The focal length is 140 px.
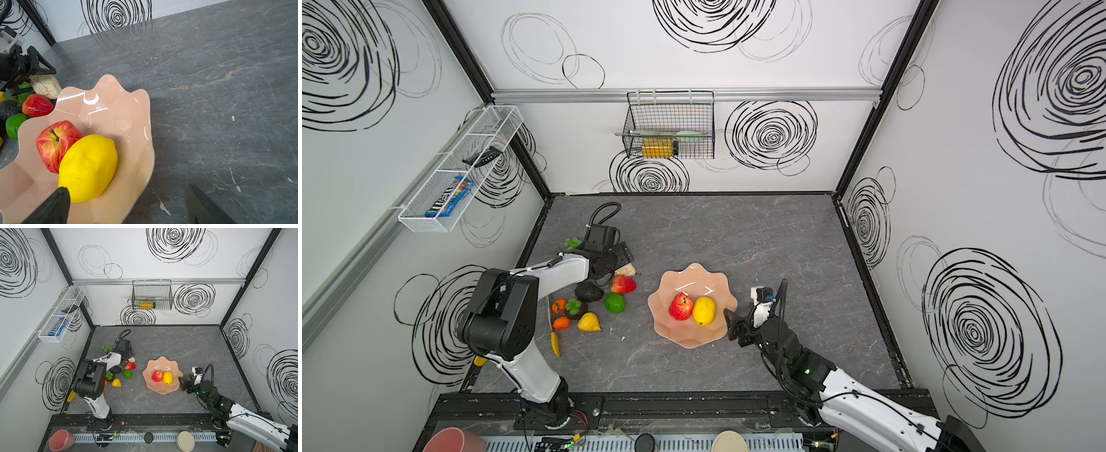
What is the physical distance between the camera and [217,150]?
0.205 metres

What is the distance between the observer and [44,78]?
335 millimetres

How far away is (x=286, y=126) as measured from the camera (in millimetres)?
207

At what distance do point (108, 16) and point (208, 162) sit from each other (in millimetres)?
643

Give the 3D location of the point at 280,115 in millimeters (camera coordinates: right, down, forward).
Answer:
(167, 5, 216)

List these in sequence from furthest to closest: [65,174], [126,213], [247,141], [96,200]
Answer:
1. [247,141]
2. [96,200]
3. [65,174]
4. [126,213]

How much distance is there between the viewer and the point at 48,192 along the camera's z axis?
193 mm

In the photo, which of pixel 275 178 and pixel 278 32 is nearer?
pixel 275 178

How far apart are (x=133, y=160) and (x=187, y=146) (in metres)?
0.080

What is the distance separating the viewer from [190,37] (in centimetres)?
38.0

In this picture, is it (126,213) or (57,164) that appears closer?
(126,213)

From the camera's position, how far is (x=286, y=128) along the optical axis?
0.672 feet

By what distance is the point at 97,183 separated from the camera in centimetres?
16.7

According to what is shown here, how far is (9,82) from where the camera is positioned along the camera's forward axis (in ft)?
0.924

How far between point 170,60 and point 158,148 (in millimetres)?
210

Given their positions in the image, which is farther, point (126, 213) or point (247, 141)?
point (247, 141)

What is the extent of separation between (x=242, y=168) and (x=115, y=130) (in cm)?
17.9

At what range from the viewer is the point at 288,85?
0.240 meters

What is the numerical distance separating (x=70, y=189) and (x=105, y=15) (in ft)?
2.125

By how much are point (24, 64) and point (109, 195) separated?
1.052 ft

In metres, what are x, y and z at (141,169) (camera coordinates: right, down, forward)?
(-0.009, 0.058, 0.155)

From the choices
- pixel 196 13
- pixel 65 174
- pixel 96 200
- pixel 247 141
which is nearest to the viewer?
pixel 65 174

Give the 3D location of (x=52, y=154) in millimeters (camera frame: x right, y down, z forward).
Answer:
(-130, 54, 174)
